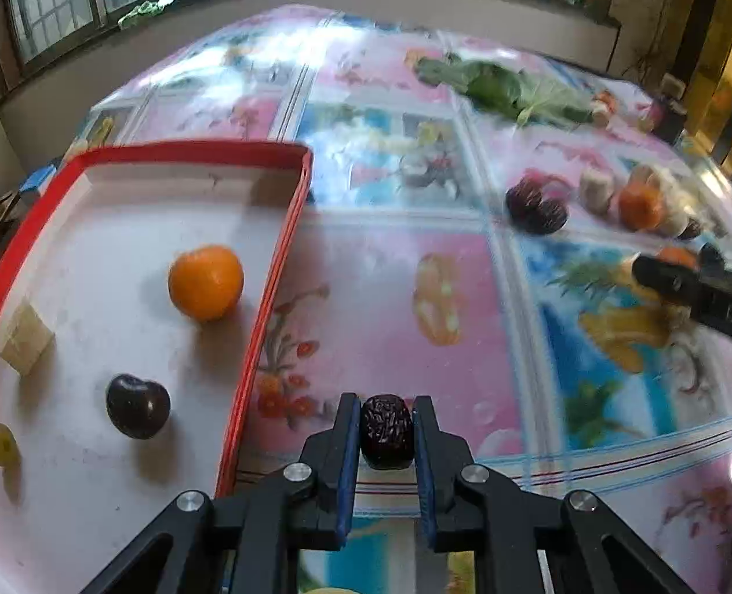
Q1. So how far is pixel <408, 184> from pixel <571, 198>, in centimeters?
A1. 11.6 centimeters.

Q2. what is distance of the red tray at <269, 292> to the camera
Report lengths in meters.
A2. 0.132 meters.

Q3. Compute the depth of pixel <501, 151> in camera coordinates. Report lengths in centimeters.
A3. 24.2 centimeters.

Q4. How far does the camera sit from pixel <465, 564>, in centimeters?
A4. 9.7 centimeters.

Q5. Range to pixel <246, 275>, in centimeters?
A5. 16.7 centimeters.

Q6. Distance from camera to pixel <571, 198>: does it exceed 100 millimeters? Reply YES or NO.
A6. YES.

